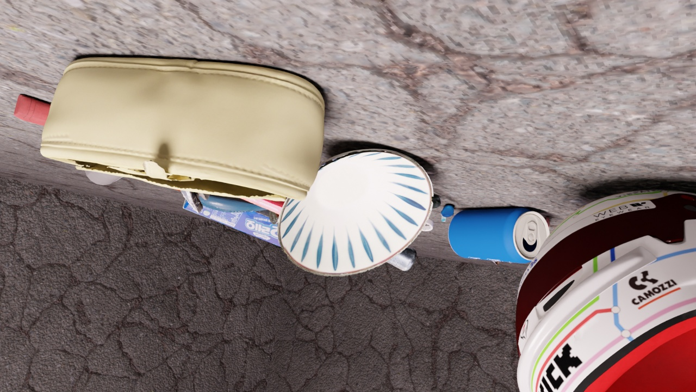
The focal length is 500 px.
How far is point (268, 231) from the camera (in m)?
0.63
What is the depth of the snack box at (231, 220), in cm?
95.6
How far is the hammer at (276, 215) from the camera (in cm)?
84.3
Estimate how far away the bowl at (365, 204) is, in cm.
56.5
